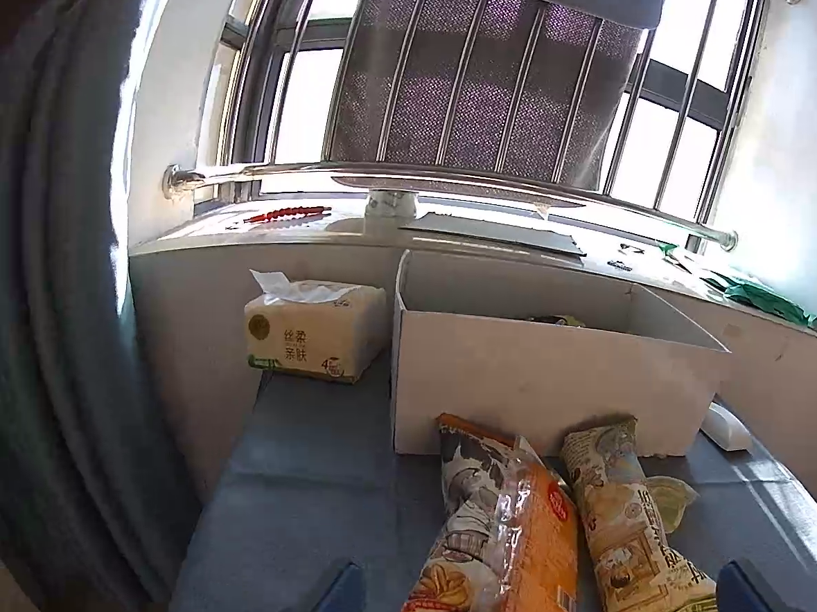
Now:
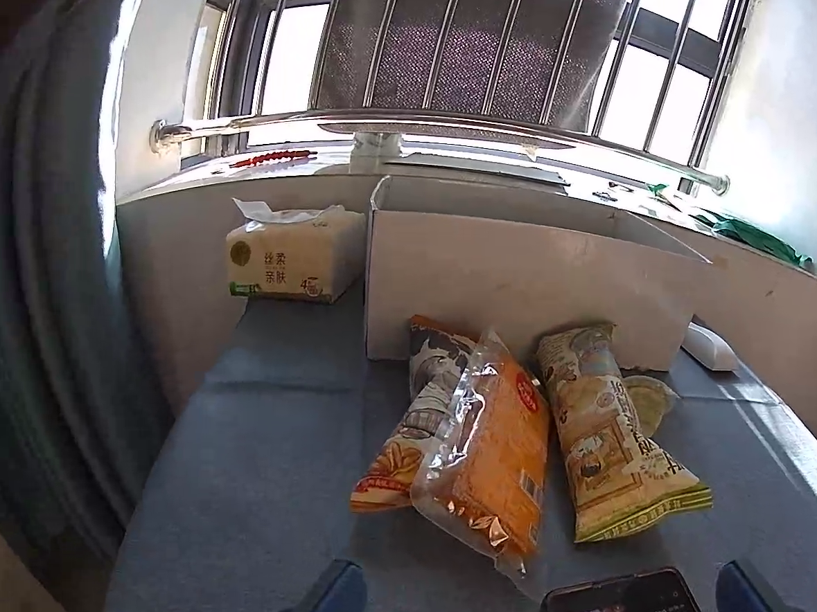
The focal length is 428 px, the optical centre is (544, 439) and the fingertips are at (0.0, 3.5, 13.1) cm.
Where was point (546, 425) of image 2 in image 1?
[575, 530]
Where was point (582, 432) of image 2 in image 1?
[611, 543]
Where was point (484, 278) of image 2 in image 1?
[511, 379]
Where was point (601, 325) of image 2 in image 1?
[624, 422]
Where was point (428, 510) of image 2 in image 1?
out of view
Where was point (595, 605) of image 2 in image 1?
out of view
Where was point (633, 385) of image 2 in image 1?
[655, 486]
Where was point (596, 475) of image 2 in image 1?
[626, 586]
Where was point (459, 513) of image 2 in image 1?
out of view
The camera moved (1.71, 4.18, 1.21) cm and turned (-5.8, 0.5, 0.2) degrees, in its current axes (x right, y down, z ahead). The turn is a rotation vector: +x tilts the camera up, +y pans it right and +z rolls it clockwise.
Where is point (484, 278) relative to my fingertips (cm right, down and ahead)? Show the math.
Same point in image 1: (511, 379)
Lens distortion: too large to triangulate
Depth by eye: about 29.4 cm
Right of the camera: about -4.3 cm
Down from the camera: about -11.8 cm
From the fingertips = (right, down, depth) - fingertips = (-4.3, -11.8, 29.4) - (0.0, 3.5, 13.1) = (-4.3, -15.3, 16.3) cm
Is that point where the fingertips would close? no
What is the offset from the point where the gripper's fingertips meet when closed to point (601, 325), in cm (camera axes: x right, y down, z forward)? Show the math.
Same point in image 1: (624, 422)
Lens distortion: too large to triangulate
Depth by eye: about 35.0 cm
Right of the camera: about 4.8 cm
Down from the camera: about -9.7 cm
From the fingertips = (right, down, depth) - fingertips = (4.8, -9.7, 35.0) - (0.0, 3.5, 13.1) = (4.8, -13.2, 21.9) cm
Is that point where the fingertips would close? no
